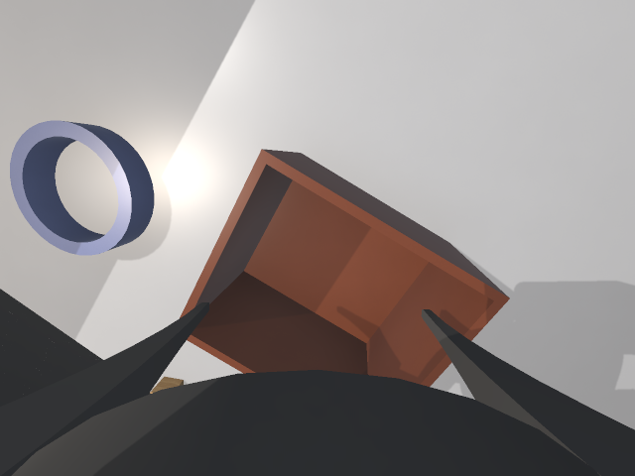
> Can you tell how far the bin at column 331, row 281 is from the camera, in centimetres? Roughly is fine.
22 centimetres, roughly.
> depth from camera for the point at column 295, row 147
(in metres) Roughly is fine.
About 0.20 metres from the camera.
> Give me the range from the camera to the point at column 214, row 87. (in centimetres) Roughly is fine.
The point at column 214, row 87 sits about 20 centimetres away.
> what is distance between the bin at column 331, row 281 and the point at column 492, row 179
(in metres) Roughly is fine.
Roughly 0.13 metres in a straight line.
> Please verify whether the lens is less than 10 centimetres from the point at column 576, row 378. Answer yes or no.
No
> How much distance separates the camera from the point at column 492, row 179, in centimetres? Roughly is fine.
Its depth is about 19 centimetres.
